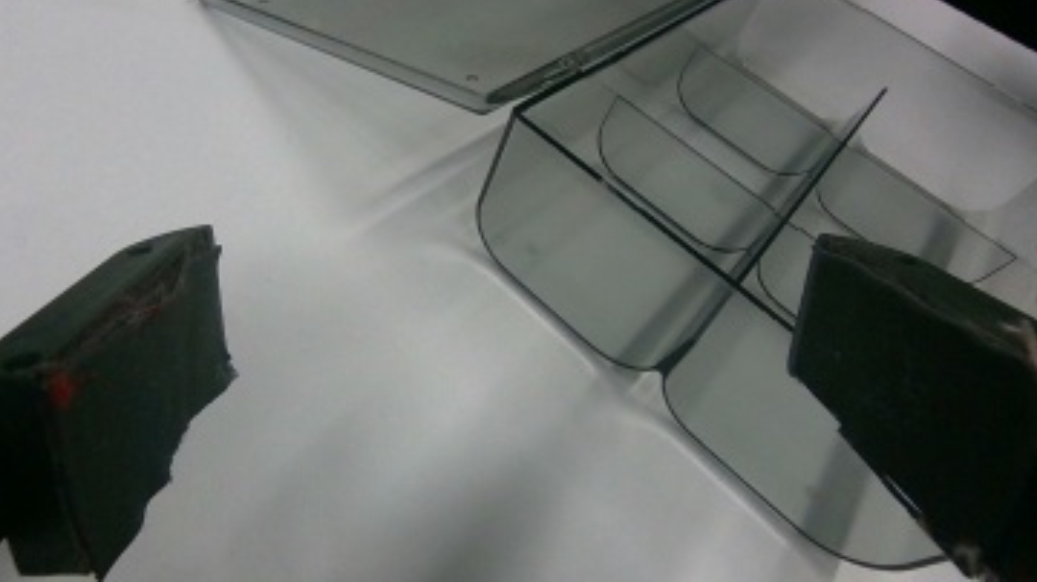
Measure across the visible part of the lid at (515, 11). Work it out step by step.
Real size ≈ 14.6 cm
Opposite edges: (244, 17), (699, 7)
Size in pixels = √((699 - 244)² + (17 - 7)²) = 455 px
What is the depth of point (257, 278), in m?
0.15
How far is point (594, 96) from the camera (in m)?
0.17
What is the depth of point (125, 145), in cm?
16.2
